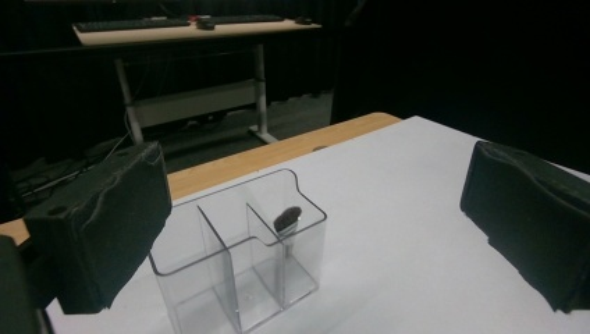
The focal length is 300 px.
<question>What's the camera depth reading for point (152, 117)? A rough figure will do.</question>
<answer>Its depth is about 159 cm.</answer>
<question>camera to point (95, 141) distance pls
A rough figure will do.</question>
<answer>The depth is 184 cm.</answer>
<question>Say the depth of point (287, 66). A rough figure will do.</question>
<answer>It's roughly 245 cm from the lens.</answer>
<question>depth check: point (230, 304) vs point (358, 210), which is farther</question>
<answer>Point (358, 210) is farther.</answer>
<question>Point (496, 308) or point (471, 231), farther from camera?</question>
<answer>Point (471, 231) is further away.</answer>
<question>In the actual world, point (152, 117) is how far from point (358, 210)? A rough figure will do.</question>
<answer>About 150 cm apart.</answer>
